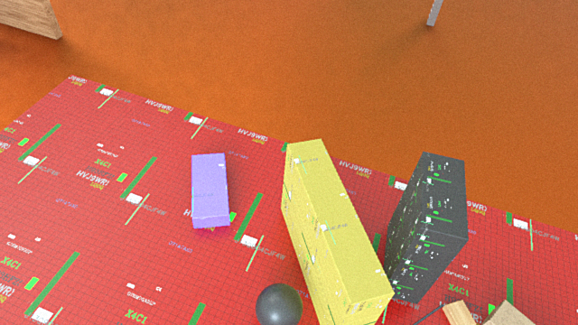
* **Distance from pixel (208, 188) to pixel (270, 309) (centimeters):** 21.0
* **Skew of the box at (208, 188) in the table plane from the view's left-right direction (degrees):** 81
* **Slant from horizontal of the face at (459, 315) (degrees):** 1
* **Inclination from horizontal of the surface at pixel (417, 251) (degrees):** 90
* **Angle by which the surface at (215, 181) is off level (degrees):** 0
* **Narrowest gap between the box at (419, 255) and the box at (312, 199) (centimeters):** 4.5
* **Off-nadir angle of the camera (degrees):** 41
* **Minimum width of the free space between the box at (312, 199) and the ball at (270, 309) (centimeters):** 1.9
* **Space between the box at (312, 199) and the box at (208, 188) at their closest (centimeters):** 7.7
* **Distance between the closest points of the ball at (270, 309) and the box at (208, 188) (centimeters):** 11.9
